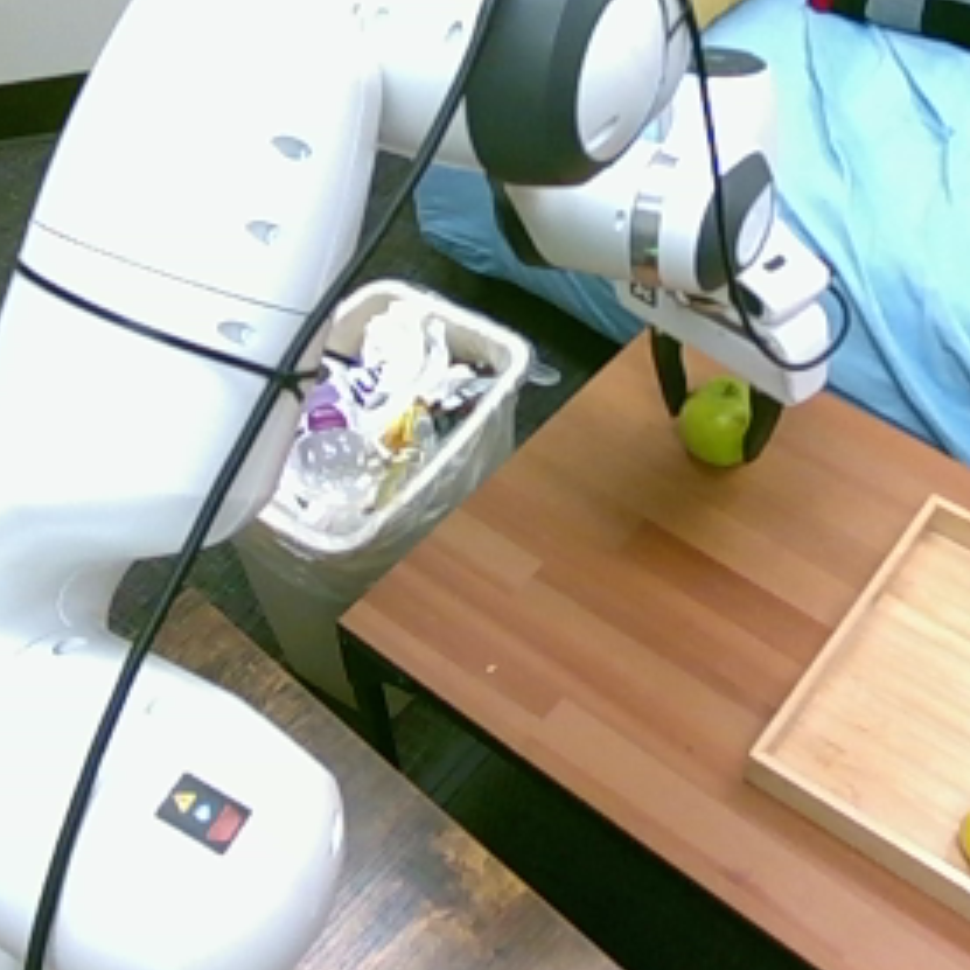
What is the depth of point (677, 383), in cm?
116.8
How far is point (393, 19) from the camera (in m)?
0.519
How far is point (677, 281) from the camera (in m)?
0.920
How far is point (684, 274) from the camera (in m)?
0.909
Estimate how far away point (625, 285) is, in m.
1.140
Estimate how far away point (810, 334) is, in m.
1.013
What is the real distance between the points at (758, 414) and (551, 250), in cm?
25.2
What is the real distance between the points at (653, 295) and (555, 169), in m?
0.591
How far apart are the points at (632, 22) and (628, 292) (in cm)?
63.0
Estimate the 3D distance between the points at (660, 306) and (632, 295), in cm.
3.4
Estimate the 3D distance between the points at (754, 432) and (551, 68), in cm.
64.6
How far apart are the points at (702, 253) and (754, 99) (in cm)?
12.2
